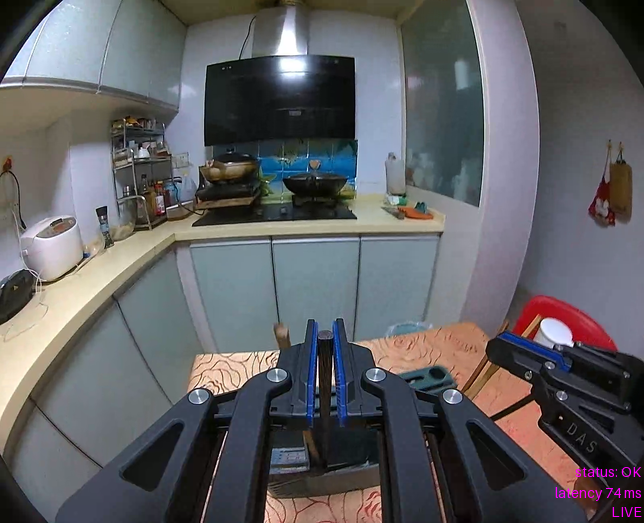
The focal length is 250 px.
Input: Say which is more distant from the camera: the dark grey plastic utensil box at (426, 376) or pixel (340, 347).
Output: The dark grey plastic utensil box at (426, 376)
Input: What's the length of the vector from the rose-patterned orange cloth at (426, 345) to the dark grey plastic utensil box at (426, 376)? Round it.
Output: 12 inches
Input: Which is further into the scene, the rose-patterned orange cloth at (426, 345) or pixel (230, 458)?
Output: The rose-patterned orange cloth at (426, 345)
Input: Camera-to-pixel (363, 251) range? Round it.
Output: 41 inches
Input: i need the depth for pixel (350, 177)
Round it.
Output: 57 inches
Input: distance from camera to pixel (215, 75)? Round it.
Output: 39 inches
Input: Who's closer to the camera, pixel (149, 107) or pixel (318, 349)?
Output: Pixel (318, 349)
